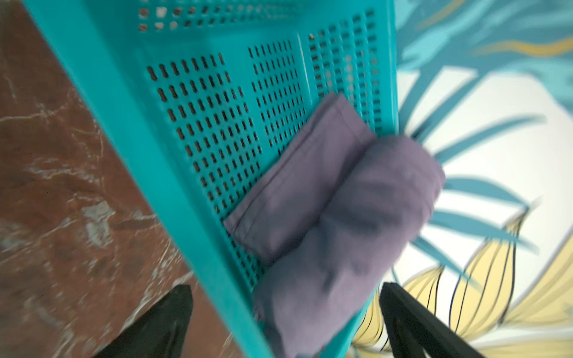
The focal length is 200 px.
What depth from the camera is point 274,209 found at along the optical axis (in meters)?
0.222

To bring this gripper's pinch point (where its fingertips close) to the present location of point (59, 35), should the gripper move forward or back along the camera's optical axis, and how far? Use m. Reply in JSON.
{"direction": "back", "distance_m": 0.036}

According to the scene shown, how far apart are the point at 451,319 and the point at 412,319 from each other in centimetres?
36.1

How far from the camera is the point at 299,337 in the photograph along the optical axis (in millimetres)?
169

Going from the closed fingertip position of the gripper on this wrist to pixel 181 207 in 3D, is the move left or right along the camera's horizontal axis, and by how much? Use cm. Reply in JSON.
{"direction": "left", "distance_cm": 4.6}

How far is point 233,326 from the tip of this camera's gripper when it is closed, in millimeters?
48

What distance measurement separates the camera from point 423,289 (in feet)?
1.078

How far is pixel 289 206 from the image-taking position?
226 mm

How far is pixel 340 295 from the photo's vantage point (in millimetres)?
176

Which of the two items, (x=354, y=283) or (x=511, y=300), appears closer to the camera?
(x=354, y=283)

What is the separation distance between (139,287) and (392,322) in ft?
0.635

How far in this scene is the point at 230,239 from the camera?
21.3cm

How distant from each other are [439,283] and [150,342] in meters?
0.388

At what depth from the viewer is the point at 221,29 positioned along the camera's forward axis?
0.177 m

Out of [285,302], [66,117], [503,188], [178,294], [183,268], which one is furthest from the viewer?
[503,188]

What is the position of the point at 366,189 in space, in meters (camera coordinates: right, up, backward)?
(0.087, -0.012, -0.216)

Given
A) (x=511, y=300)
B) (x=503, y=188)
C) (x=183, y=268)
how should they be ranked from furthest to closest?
(x=511, y=300) → (x=503, y=188) → (x=183, y=268)

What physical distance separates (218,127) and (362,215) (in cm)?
16.4

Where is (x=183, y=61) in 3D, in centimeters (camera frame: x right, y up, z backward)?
(-8.4, 9.0, -16.6)

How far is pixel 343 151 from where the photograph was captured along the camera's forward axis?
0.835 feet

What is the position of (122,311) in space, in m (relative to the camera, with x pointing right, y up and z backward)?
(-0.134, -0.103, -0.164)

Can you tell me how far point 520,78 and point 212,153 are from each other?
320 millimetres

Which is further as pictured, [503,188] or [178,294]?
[503,188]

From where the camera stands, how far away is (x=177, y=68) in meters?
0.161

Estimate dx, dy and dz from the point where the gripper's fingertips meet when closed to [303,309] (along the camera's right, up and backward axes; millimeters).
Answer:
(15, -56, -77)

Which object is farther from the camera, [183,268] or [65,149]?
[183,268]

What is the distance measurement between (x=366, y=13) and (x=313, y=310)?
280 mm
